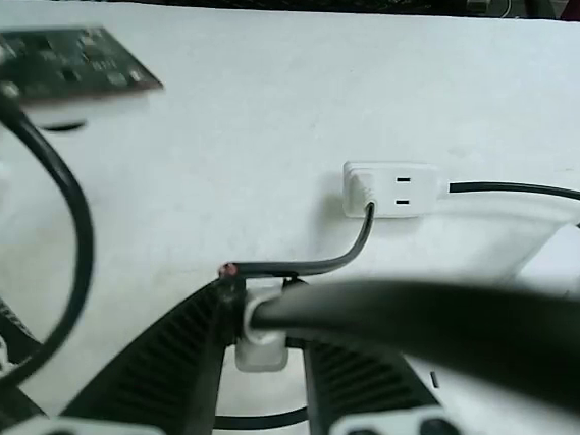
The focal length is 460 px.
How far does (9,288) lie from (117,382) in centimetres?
21.6

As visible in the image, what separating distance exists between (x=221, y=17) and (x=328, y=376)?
382 millimetres

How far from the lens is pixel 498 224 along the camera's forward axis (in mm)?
261

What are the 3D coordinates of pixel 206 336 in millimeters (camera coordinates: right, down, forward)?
(-20, 28, 107)

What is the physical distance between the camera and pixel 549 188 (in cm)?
26.5

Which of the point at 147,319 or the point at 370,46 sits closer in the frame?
the point at 147,319

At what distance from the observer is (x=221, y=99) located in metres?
0.346

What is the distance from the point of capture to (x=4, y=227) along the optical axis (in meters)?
0.293

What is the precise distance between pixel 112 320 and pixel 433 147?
0.723ft

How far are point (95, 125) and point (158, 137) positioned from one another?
0.053 meters

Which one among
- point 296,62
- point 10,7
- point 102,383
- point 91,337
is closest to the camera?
point 102,383

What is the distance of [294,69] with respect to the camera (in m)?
0.359

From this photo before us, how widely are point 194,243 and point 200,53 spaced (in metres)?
0.186

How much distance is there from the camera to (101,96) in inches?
4.36

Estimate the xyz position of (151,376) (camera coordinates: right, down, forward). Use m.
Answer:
(-0.028, 0.033, 0.094)

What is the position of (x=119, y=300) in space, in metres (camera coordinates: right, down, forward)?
(-0.094, 0.046, 0.254)

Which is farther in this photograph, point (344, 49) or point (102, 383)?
point (344, 49)

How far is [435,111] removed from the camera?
12.60 inches

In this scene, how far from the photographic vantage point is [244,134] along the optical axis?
32.1 cm

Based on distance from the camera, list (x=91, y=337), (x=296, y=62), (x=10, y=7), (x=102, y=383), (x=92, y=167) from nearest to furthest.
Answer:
(x=102, y=383) → (x=91, y=337) → (x=92, y=167) → (x=296, y=62) → (x=10, y=7)

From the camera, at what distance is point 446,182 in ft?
0.905

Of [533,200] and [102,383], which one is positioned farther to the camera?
[533,200]

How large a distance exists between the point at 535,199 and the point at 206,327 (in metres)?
0.232
